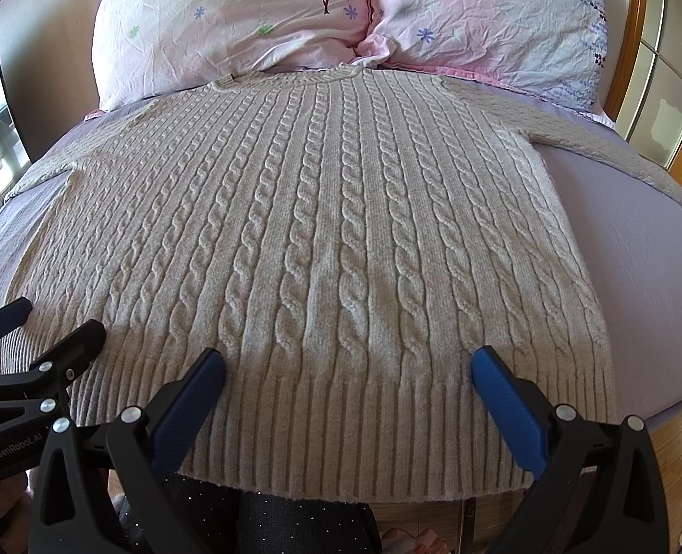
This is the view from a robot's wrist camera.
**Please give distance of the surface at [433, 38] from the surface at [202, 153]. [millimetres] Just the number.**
382

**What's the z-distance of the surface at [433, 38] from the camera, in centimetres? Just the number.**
31.7

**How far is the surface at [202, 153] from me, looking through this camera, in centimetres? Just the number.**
19.3

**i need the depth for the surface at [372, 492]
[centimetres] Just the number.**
7.9

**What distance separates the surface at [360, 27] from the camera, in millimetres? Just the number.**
330

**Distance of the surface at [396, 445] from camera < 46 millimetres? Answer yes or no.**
No

